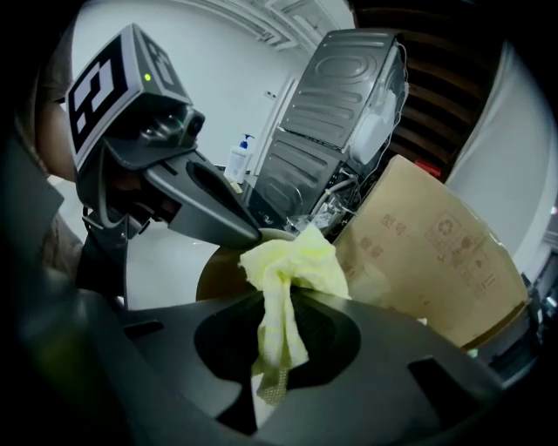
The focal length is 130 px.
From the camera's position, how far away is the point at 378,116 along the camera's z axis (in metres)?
0.43

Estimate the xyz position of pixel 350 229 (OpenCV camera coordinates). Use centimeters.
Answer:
(17.6, 2.6, 30.5)

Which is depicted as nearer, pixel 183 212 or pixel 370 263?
pixel 183 212

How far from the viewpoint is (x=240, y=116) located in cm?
167.7

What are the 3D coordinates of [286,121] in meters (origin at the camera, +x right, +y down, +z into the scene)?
(0.041, -0.596, 0.692)

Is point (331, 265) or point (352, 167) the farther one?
point (352, 167)

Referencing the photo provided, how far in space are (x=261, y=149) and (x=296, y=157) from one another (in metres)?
1.93

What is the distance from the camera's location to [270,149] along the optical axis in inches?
31.92

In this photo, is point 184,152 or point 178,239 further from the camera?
point 178,239

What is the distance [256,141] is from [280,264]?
2510 millimetres

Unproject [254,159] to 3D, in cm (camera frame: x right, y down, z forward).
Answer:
(-48.7, -113.5, 236.1)

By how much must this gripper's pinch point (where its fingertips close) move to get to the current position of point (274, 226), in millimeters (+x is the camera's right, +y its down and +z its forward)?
(-9, -30, 281)

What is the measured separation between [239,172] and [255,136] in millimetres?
2005

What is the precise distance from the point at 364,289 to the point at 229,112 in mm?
2354

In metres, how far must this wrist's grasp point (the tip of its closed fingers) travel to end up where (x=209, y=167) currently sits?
0.13

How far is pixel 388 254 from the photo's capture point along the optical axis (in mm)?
241

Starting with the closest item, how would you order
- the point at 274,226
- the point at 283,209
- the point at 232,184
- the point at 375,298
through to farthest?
the point at 375,298 → the point at 274,226 → the point at 232,184 → the point at 283,209

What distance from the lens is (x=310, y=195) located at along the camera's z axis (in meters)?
0.65

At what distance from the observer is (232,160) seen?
485 millimetres

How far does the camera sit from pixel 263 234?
125 mm

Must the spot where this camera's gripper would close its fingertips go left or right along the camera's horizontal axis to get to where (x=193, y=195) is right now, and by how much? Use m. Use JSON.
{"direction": "left", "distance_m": 0.049}

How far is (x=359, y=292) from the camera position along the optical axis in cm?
21.0

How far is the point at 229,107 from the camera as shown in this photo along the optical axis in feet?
4.94

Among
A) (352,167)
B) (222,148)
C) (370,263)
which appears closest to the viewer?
(370,263)

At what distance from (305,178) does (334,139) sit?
232 millimetres

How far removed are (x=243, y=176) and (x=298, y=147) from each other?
35.3 cm

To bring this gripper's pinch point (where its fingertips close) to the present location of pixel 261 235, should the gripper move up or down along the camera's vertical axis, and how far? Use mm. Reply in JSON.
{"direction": "up", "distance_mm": 37}
